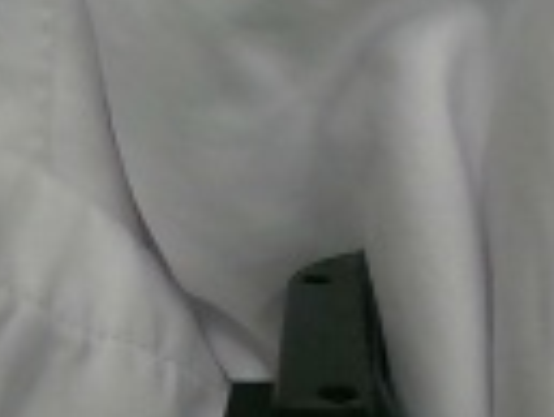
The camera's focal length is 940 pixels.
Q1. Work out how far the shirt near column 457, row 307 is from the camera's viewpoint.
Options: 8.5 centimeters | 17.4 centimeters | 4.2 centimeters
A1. 8.5 centimeters

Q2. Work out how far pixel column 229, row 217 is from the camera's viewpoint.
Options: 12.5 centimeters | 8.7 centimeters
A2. 12.5 centimeters

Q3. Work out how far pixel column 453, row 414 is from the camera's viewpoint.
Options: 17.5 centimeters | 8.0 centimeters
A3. 8.0 centimeters

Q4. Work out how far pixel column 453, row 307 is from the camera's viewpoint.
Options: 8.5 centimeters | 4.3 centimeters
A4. 8.5 centimeters

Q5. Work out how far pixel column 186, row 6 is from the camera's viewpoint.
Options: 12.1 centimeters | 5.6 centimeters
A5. 12.1 centimeters

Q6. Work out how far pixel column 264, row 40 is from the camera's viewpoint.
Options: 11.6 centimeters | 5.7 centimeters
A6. 11.6 centimeters

